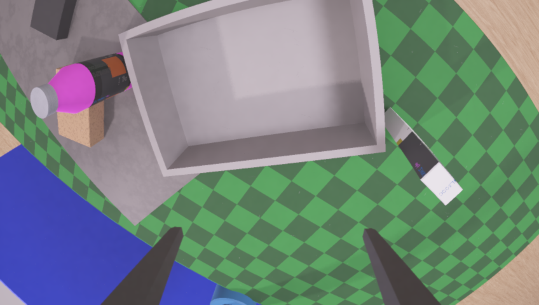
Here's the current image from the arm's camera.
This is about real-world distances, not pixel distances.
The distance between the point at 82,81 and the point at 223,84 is 6.0 inches.
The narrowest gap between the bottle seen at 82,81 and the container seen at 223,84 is 1.4 inches.
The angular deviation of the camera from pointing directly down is 27 deg.
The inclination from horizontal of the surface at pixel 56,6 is 0 deg.
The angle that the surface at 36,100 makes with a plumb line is 90 deg.
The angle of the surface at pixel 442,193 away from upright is 90 deg.
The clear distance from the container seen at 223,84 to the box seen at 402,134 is 0.4 inches.
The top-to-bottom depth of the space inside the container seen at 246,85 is 2.4 inches.
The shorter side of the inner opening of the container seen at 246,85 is 5.6 inches.
